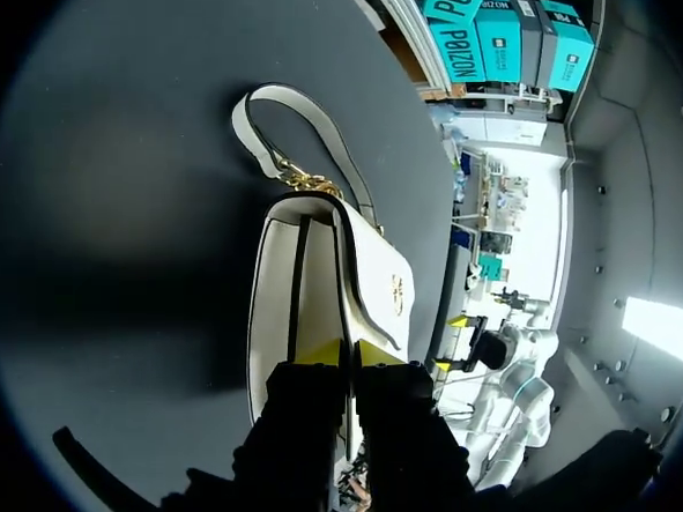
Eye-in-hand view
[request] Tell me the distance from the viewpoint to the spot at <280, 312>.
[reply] 14.1cm.
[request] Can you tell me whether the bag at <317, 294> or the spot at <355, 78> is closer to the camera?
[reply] The bag at <317, 294>.
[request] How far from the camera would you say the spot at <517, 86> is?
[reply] 218.3cm.
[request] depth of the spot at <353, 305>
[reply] 11.3cm.
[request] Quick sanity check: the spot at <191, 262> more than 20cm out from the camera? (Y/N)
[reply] N.
